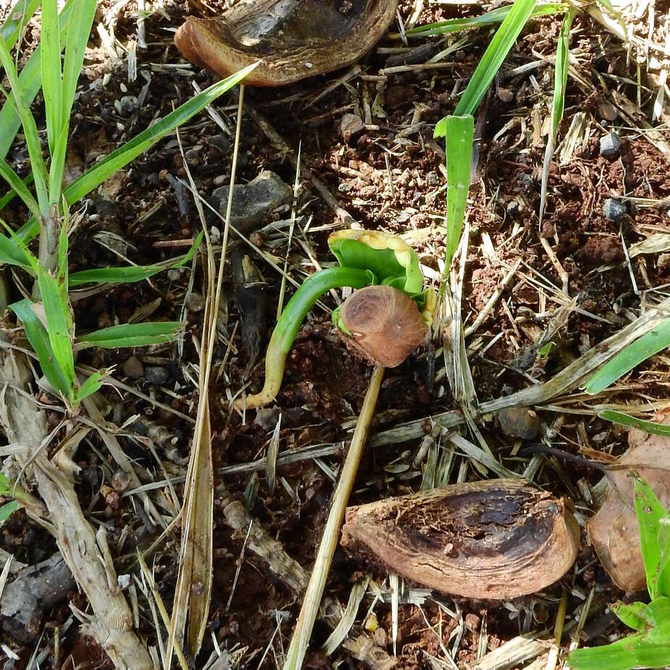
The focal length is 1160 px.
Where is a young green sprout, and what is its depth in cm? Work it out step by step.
Pixel: (351, 317)
Edge pixels: (244, 399), (417, 260)
Span in pixels = √((417 − 244)² + (399 − 260)²) = 222 px
True span ≈ 4.9 cm
Depth = focal length × true span / span in pixels = 1160 × 4.9 / 222 = 25.6 cm
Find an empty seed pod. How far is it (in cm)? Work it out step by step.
Pixel: (469, 537)
Edge pixels: (342, 534), (579, 543)
Span in pixels = √((579 − 342)² + (543 − 534)²) = 237 px
True span ≈ 4.9 cm
Depth = focal length × true span / span in pixels = 1160 × 4.9 / 237 = 24.0 cm
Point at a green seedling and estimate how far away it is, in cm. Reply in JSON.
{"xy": [492, 70], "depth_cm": 26.3}
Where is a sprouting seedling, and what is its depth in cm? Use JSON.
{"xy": [660, 611], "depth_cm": 22.0}
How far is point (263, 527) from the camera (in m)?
0.249
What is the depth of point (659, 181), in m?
0.286
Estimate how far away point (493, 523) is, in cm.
23.7
